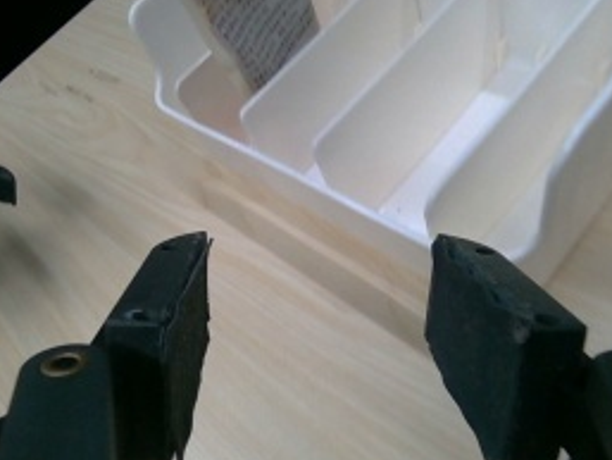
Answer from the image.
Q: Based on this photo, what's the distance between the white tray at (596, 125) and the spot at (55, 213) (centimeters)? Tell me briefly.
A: Just about 31.9 cm.
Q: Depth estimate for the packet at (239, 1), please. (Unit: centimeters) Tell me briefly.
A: Depth: 22.1 cm.
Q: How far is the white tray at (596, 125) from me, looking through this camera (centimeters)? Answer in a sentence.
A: It's roughly 14.7 cm from the lens.
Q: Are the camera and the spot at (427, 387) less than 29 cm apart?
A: yes
